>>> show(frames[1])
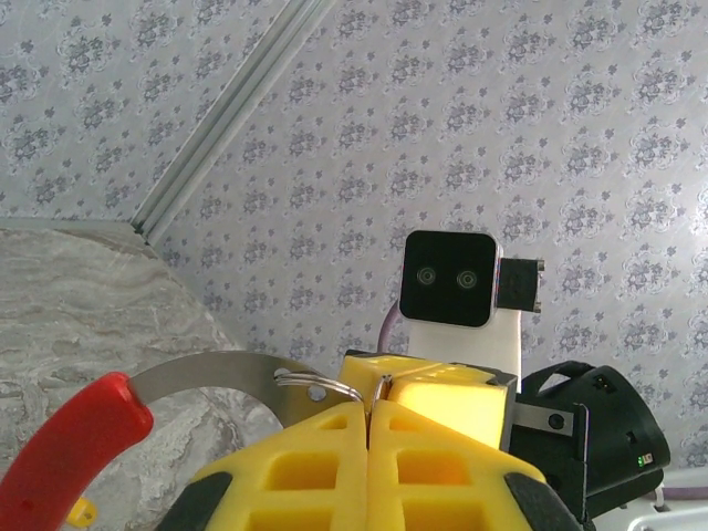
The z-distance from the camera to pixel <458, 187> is 26 inches.
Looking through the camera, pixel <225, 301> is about 31 inches away.
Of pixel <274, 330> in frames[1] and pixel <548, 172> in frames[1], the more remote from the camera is pixel <274, 330> in frames[1].
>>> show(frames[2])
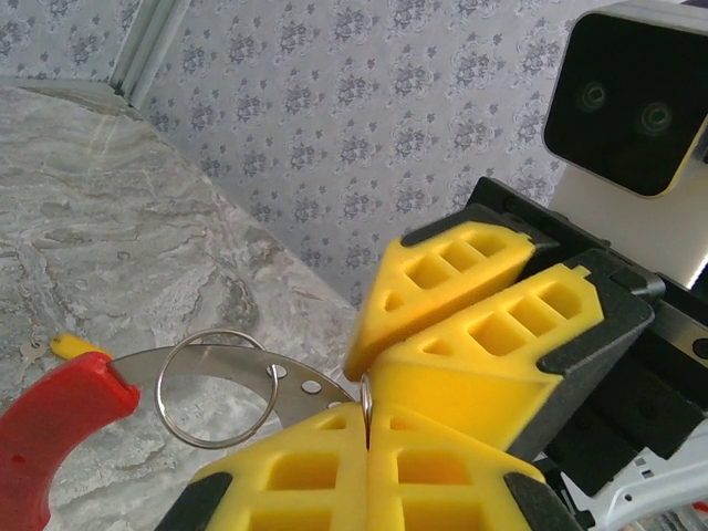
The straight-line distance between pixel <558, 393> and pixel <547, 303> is 1 inch.
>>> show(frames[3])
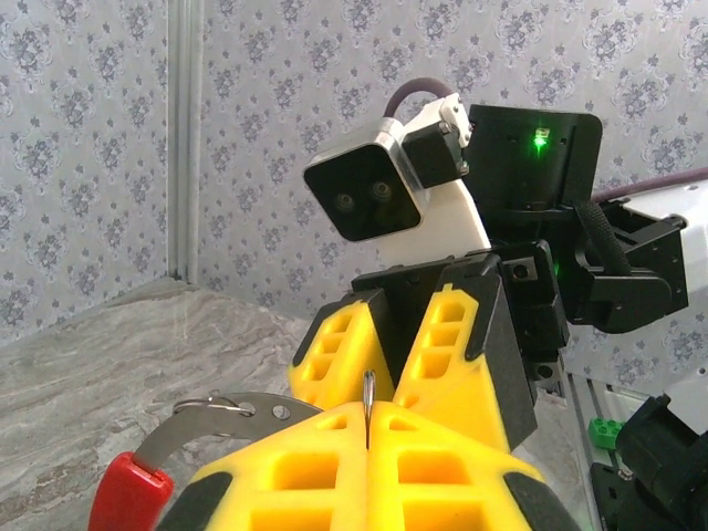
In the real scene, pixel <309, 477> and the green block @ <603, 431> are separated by 23 inches, point to point.
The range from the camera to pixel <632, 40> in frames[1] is 23 inches.
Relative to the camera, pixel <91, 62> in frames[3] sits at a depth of 24 inches.
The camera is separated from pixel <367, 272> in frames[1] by 28 inches.
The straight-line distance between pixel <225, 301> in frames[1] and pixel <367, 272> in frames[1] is 11 inches.
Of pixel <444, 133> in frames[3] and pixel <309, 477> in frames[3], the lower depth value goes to pixel <309, 477> in frames[3].
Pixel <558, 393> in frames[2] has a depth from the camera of 4 inches.
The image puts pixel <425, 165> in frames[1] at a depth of 27 inches.
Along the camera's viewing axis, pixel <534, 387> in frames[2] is 4 inches out.
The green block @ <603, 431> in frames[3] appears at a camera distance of 21 inches.
